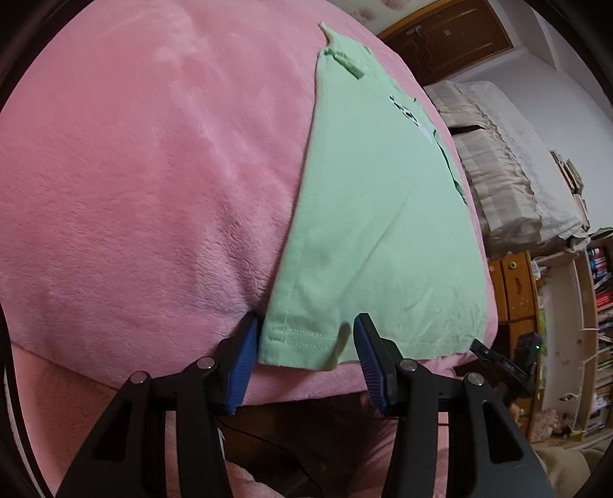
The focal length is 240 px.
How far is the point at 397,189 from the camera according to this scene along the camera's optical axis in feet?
0.637

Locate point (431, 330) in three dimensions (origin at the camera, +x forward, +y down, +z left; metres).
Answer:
(0.181, 0.063, -0.112)

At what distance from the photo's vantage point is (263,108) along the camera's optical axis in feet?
0.404

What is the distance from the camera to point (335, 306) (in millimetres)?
122

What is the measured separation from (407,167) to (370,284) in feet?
0.528

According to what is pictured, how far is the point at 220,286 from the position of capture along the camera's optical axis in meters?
0.092

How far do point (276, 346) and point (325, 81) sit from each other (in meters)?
0.228

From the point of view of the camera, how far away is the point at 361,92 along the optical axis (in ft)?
0.746

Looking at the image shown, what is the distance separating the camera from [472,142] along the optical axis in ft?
3.459

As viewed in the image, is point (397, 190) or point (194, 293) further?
point (397, 190)

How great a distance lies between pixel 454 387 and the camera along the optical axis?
6.2 cm

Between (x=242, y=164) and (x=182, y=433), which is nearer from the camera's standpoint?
(x=182, y=433)

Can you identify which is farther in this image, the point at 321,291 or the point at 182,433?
the point at 321,291

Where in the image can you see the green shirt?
[376,214]

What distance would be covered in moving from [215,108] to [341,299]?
12.7 centimetres

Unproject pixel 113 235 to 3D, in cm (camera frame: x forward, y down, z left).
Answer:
(6.5, -0.9, 7.1)

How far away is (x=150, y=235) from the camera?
74 mm
